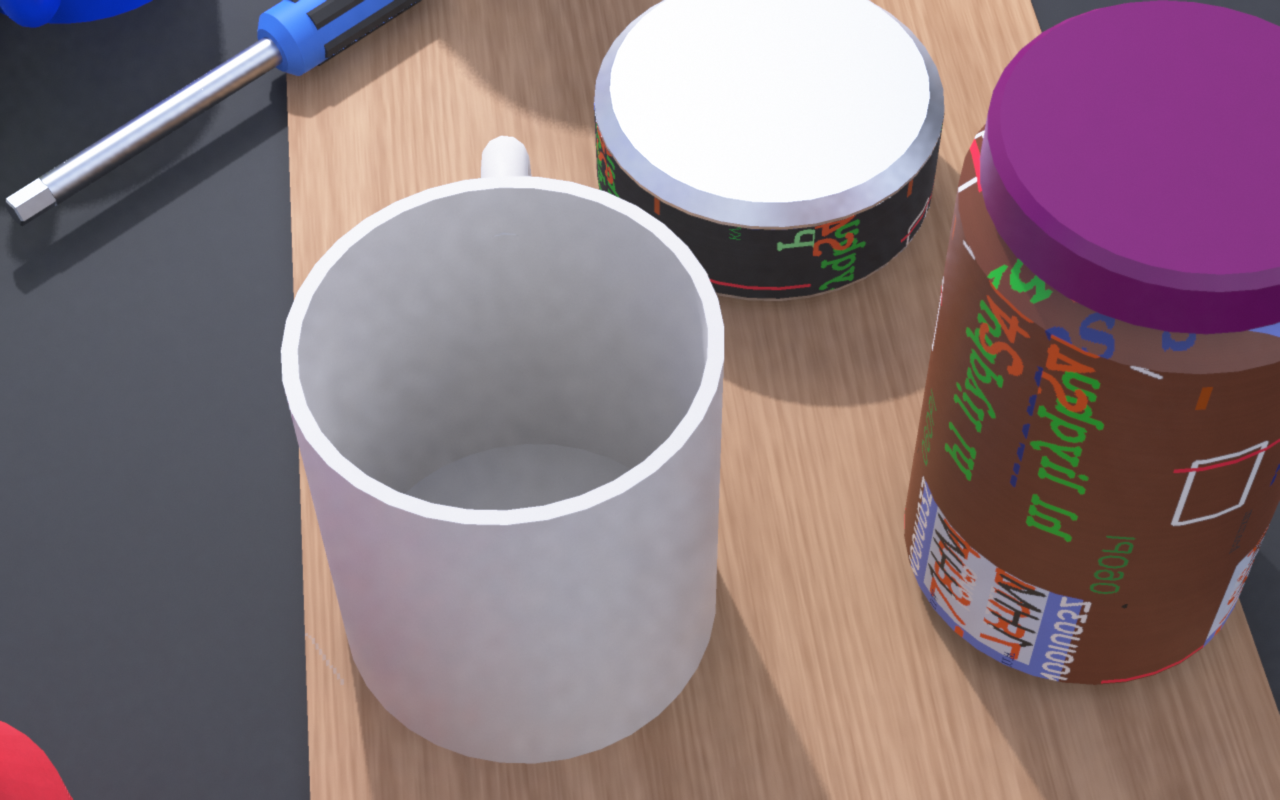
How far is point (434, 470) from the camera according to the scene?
1.536ft

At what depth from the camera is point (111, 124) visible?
0.545 m

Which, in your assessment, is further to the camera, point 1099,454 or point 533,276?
point 533,276

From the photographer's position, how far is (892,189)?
48.1 centimetres

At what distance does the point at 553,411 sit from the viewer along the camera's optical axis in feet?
1.516

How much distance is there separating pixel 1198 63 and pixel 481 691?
17.9 cm

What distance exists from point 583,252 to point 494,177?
0.080 feet

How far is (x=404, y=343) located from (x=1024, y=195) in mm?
143

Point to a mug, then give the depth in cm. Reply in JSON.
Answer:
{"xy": [512, 406], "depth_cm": 46.1}

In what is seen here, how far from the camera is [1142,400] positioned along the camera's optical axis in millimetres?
353

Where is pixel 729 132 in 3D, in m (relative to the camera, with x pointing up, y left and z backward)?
(0.063, -0.021, -0.488)

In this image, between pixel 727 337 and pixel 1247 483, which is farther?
pixel 727 337

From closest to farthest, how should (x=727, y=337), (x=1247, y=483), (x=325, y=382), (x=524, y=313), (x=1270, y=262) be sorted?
(x=1270, y=262) < (x=1247, y=483) < (x=325, y=382) < (x=524, y=313) < (x=727, y=337)

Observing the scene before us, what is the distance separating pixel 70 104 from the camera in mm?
550

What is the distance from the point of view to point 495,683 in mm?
402

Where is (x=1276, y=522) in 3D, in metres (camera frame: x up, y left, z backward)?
(-0.028, -0.144, -0.466)

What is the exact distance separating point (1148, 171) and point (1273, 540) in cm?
14.8

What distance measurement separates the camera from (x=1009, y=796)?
1.389ft
